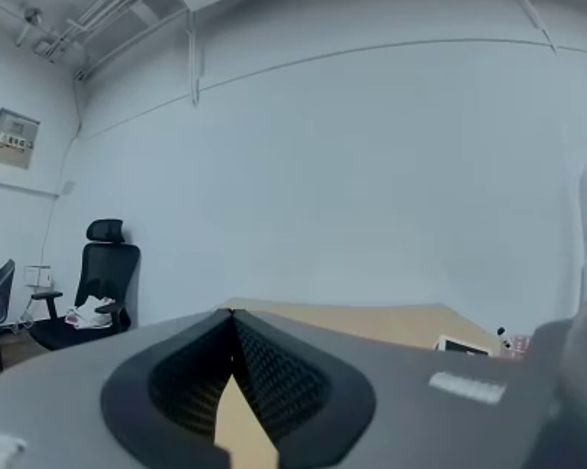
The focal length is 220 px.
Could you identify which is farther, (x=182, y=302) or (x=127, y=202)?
(x=127, y=202)

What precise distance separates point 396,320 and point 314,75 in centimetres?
126.5

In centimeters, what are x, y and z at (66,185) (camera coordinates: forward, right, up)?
(150.1, -227.5, 44.4)

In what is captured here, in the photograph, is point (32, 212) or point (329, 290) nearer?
point (329, 290)

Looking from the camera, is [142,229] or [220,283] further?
[142,229]

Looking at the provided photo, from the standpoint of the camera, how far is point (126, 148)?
54.40 inches

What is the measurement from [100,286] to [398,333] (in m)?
1.703

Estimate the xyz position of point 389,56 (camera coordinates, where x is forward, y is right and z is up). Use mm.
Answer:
(1053, 601, 954)

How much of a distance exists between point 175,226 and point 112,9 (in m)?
2.032

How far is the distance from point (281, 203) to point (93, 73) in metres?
2.686

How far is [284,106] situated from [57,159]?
7.726ft

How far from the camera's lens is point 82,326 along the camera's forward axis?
951 millimetres

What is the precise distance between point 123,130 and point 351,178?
182.2 cm

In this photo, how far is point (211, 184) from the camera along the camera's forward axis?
1.218 meters

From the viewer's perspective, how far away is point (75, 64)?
1259mm

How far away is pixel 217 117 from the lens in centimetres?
123.0

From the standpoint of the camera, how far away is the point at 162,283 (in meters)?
1.258

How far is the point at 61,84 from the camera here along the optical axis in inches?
48.27

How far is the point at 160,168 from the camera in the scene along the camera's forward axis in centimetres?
129.8

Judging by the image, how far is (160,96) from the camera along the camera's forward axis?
133.5 cm

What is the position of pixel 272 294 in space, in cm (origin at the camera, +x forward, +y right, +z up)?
(112.7, -9.6, -30.3)
